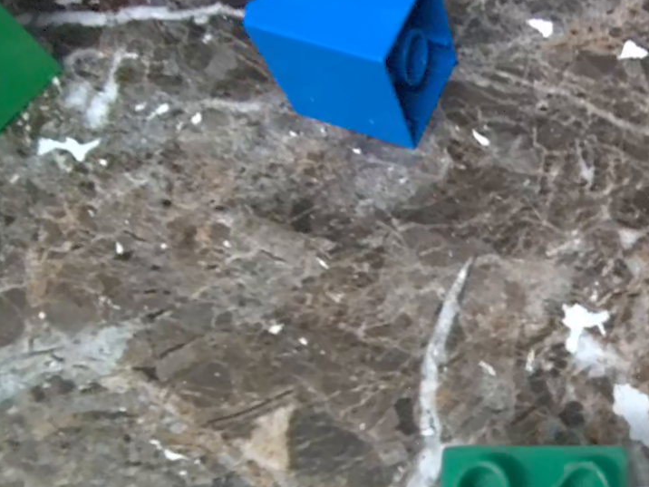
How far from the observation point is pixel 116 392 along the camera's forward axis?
17.5cm

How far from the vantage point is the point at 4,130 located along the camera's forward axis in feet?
0.751

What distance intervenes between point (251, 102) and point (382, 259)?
0.215 ft

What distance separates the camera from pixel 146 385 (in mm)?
173

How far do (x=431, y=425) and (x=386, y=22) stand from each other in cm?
9.0

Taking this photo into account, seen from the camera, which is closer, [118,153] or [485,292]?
[485,292]

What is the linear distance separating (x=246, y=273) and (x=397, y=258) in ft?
0.134

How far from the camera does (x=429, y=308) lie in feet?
0.508

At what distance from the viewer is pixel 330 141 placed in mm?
187

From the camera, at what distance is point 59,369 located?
18.5 centimetres

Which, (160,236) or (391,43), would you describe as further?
(160,236)

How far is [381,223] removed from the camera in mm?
170

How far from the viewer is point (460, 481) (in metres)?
0.092

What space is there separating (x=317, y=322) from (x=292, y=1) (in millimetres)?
73

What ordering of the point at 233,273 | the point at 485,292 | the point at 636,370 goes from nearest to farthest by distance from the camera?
the point at 636,370 → the point at 485,292 → the point at 233,273

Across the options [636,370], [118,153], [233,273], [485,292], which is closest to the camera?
[636,370]

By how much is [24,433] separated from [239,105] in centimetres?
9.9

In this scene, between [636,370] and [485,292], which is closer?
[636,370]

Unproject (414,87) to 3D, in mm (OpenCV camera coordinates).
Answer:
(26, -40, 179)

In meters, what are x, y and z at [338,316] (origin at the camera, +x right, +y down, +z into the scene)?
(0.005, 0.018, 0.163)

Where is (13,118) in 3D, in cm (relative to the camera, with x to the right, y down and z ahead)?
(-8.7, -3.2, 23.0)

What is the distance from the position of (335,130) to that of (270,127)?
0.020 m

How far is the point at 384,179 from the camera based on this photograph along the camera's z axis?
0.176m
